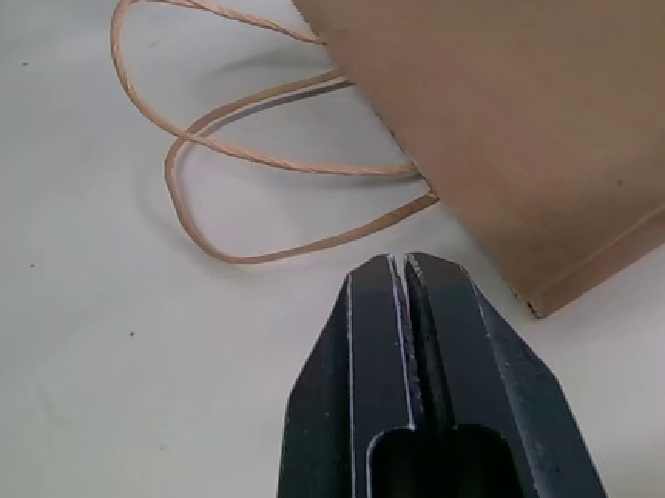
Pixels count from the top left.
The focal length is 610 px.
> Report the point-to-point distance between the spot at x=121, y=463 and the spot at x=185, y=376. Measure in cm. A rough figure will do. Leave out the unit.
3
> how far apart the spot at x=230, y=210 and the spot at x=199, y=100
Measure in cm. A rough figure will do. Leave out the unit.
6
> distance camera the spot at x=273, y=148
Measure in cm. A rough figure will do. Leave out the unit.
24
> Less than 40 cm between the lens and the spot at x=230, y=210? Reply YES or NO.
YES
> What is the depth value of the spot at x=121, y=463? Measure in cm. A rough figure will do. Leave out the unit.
19
